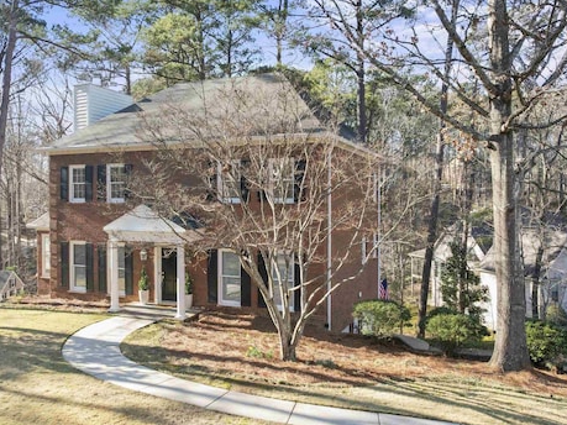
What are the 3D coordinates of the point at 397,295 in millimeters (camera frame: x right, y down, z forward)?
(6611, 4885, 28075)

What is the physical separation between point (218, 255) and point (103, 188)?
14.9 feet

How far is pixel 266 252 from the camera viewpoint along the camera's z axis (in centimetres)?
1070

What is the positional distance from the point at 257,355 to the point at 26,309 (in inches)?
329

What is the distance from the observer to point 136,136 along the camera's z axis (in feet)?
44.0

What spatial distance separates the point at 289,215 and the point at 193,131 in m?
3.14

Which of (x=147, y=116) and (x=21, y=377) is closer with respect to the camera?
(x=21, y=377)

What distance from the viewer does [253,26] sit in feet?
73.4

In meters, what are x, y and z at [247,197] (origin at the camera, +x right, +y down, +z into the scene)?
(-0.97, -0.41, 12.57)

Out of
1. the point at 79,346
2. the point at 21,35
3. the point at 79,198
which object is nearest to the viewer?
the point at 79,346

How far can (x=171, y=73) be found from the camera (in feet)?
79.9

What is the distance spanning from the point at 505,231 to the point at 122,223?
987 centimetres

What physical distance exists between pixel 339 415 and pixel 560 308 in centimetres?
1694

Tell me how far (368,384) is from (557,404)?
3155 millimetres

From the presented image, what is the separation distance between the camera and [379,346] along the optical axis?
41.5ft

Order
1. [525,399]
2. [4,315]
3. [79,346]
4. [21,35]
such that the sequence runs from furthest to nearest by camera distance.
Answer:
[21,35], [4,315], [79,346], [525,399]

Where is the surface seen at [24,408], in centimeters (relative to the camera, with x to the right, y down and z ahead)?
(-368, 278, 646)

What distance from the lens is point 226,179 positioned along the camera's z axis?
11.1 m

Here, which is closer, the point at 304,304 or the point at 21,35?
the point at 304,304

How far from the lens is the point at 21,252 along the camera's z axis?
3483cm

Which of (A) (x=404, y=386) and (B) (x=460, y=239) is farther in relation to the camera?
(B) (x=460, y=239)

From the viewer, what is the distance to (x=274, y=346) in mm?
10926

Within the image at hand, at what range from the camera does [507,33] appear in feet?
34.3
